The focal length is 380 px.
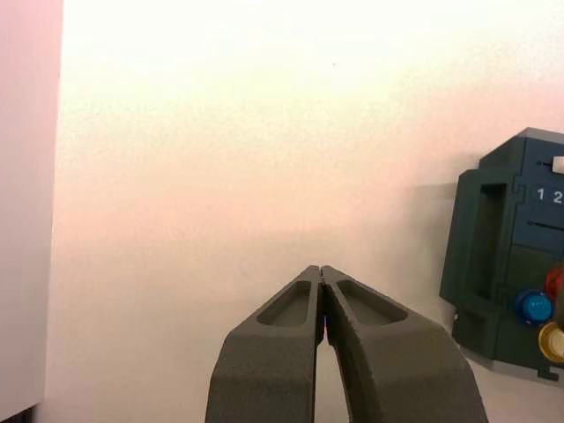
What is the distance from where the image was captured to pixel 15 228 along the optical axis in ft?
1.295

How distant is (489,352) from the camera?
0.312m

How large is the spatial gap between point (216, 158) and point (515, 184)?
312mm

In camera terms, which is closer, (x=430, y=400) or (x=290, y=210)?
(x=430, y=400)

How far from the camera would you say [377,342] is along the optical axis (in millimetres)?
83

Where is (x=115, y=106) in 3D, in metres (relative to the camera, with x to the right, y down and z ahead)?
(-0.203, -0.129, 0.474)

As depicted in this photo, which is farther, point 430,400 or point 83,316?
point 83,316

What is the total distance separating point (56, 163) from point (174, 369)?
11.11 inches

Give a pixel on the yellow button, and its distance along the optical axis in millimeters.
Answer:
(555, 342), 300 millimeters

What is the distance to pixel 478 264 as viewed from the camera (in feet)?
1.161

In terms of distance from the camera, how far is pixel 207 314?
425mm

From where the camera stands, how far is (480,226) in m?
0.362

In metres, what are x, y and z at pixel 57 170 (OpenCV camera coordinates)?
(-0.269, -0.049, 0.466)

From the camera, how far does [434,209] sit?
422mm

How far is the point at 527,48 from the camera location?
17.40 inches

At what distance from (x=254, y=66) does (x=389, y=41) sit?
0.167m

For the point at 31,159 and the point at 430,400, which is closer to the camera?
the point at 430,400

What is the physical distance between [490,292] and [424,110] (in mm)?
222
